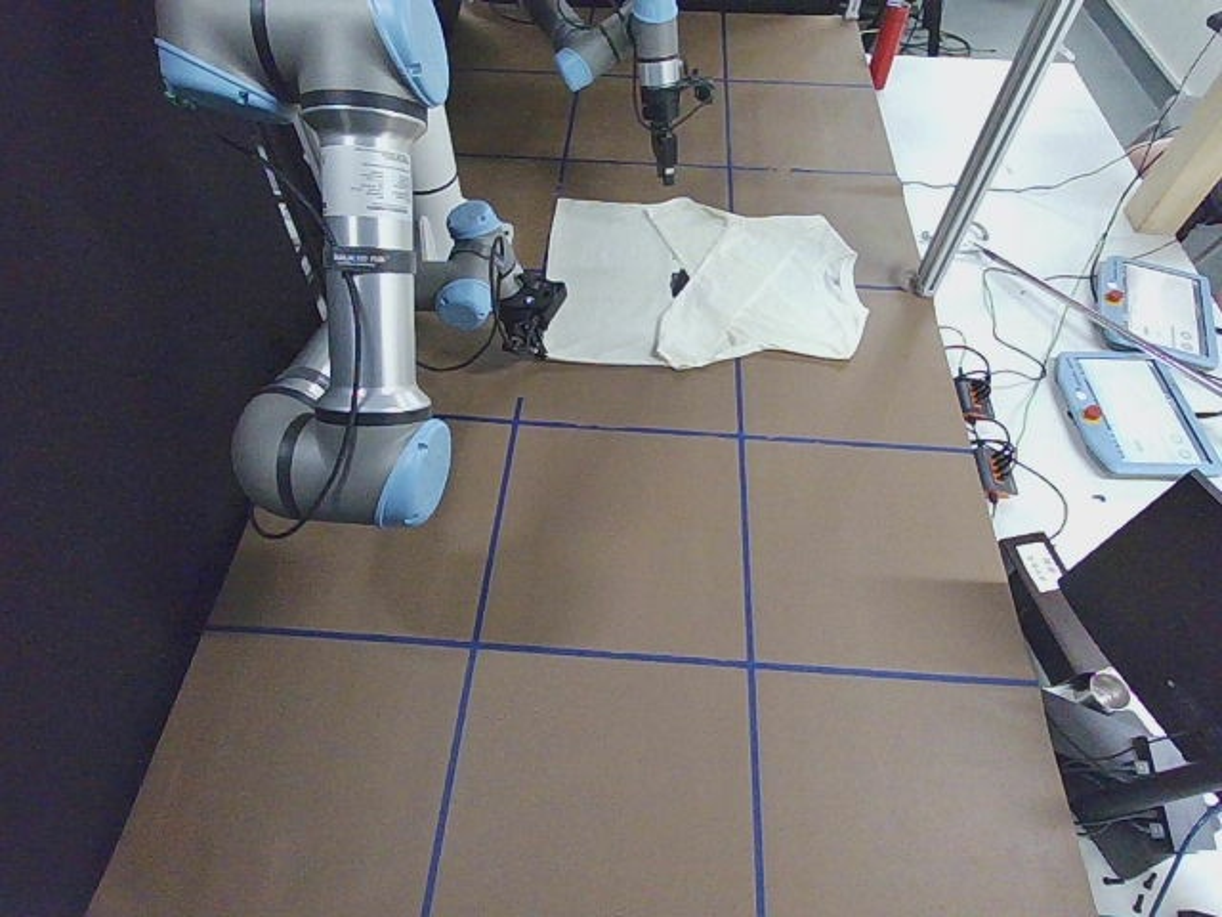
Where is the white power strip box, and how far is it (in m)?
(1043, 568), 1.131 m
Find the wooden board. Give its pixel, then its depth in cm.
(1184, 170), 158.9 cm
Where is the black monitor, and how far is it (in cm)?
(1152, 593), 86.4 cm
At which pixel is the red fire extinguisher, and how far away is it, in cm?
(892, 29), 196.2 cm
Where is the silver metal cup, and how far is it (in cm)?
(1108, 688), 106.5 cm
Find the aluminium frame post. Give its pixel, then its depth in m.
(988, 144), 1.166 m
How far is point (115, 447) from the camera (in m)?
0.882
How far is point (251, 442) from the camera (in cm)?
72.5
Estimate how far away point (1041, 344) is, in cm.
150.2
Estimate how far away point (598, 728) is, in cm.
95.6
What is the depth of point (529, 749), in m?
0.938
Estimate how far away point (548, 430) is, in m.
1.241
